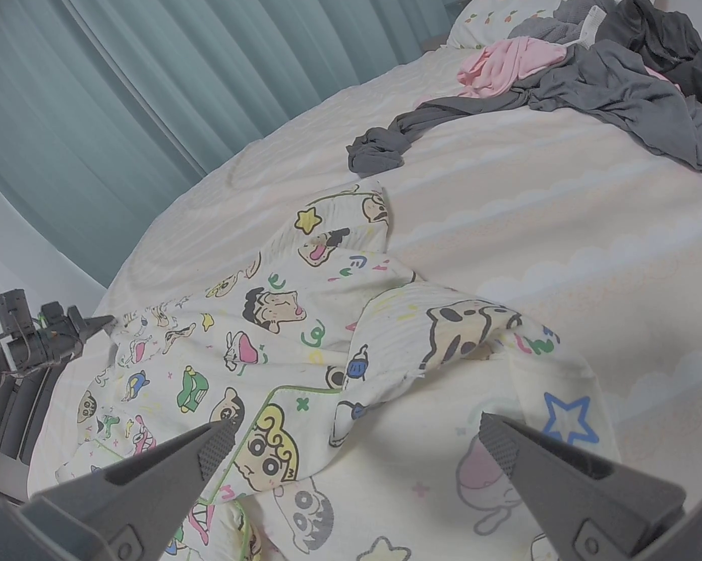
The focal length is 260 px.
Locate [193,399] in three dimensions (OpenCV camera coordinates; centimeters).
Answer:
(-14.0, 10.4, 19.5)

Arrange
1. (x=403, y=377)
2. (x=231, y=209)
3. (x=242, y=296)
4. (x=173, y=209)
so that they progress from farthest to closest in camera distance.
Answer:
(x=173, y=209)
(x=231, y=209)
(x=242, y=296)
(x=403, y=377)

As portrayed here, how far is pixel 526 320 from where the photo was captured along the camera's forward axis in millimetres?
98

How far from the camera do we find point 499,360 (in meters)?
0.115

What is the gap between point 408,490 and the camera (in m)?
0.096

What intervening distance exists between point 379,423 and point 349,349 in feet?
0.141

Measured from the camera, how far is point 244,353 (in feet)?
0.658

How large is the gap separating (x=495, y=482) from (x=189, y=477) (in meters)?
0.116

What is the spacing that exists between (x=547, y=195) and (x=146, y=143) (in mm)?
1776

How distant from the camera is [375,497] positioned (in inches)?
3.94

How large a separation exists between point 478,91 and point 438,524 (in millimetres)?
429

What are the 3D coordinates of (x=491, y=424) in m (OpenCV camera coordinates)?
(0.053, 0.053, 0.082)

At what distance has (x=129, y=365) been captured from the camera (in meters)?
0.291

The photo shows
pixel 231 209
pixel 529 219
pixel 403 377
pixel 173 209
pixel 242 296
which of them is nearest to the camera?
pixel 403 377

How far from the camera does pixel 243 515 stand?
11.3cm

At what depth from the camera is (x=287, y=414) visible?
0.129 metres

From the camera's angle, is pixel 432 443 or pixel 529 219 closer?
pixel 432 443

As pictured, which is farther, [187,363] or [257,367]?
[187,363]

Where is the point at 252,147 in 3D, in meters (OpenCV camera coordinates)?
(-0.397, -0.540, 0.959)

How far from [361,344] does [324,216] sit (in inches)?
4.82

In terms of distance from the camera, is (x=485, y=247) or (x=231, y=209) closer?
(x=485, y=247)

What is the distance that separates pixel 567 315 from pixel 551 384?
3.8 cm

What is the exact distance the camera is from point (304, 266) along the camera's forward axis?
0.584 feet
